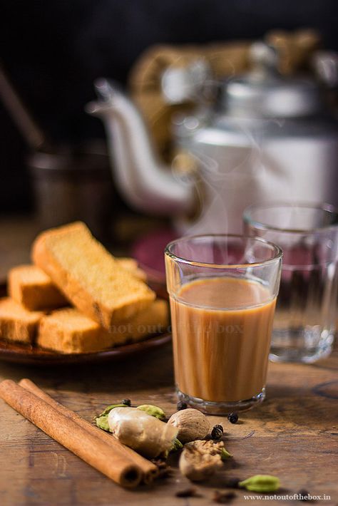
<question>The teapot spout: how wide (millimetres)?</question>
<answer>36 mm</answer>
<question>44 mm of clearance, enough for the glass of chai at (221, 318)?</question>
<answer>nope</answer>
<question>Could you tell me how long the green cardamom pod at (261, 483) is in the real world (millimetres)?</question>
<answer>20 mm</answer>
<question>How wide is the green cardamom pod at (261, 483) where the fingers would close on it (millimetres)?</question>
<answer>8 mm</answer>
<question>From end to end, how long is the glass of chai at (221, 318) (millimetres)?</question>
<answer>99 mm</answer>
<question>The teapot spout — real length (millimetres)?</question>
<answer>118 mm</answer>
